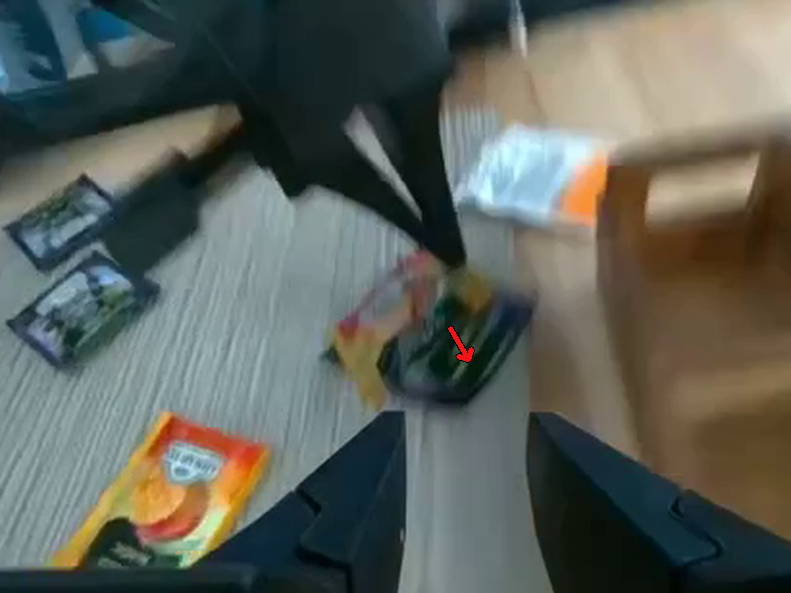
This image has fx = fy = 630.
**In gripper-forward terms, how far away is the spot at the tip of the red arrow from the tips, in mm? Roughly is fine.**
141 millimeters

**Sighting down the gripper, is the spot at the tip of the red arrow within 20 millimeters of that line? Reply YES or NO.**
NO

